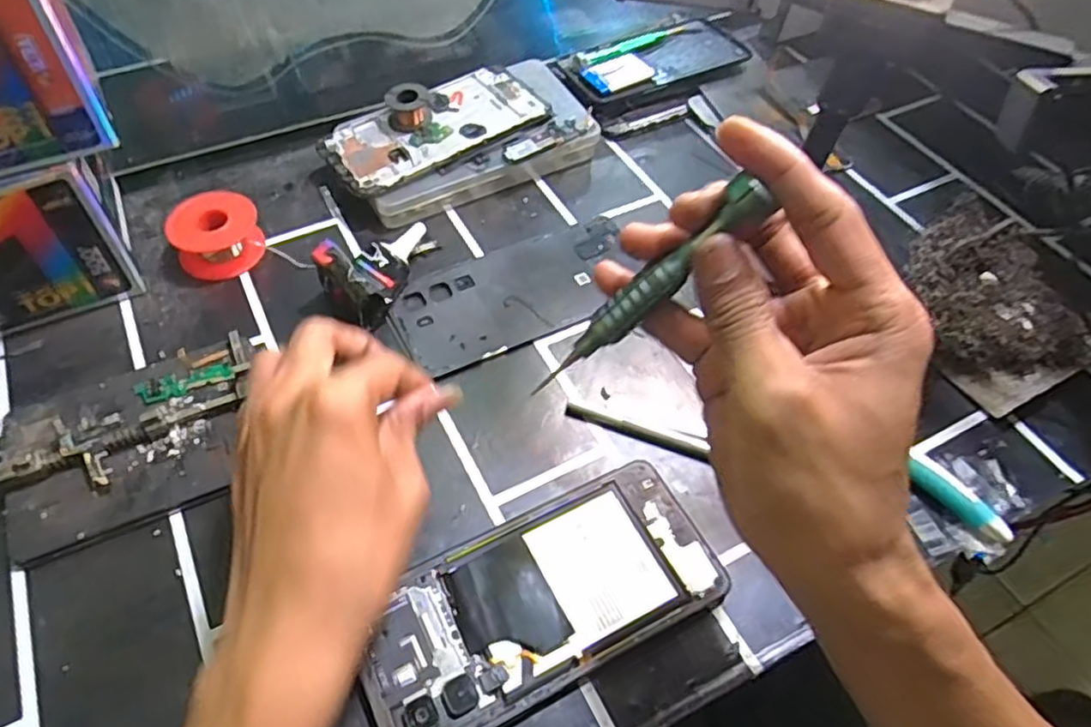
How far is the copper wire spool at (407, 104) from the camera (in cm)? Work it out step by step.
Edges: (407, 83), (407, 133)
Physical size parallel to the image plane ≈ 3.5 cm
Size in the image = 133 - 83 = 50 px
Focal length ≈ 680 px
Depth = focal length · physical size / size in the image = 680 · 3.5 / 50 = 47.6 cm
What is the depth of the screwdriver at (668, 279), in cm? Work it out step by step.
Edges: (534, 391), (771, 193)
Physical size parallel to the image plane ≈ 10.9 cm
Size in the image = √((771 - 534)² + (391 - 193)²) = 309 px
Depth = focal length · physical size / size in the image = 680 · 10.9 / 309 = 24.0 cm
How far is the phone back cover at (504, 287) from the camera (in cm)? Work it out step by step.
Edges: (382, 337), (619, 247)
Physical size parallel to the image plane ≈ 15.6 cm
Size in the image = √((619 - 382)² + (337 - 247)²) = 254 px
Depth = focal length · physical size / size in the image = 680 · 15.6 / 254 = 41.8 cm
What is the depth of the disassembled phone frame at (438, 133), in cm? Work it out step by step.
Edges: (333, 165), (520, 81)
Physical size parallel to the image plane ≈ 14.4 cm
Size in the image = √((520 - 333)² + (165 - 81)²) = 205 px
Depth = focal length · physical size / size in the image = 680 · 14.4 / 205 = 47.8 cm
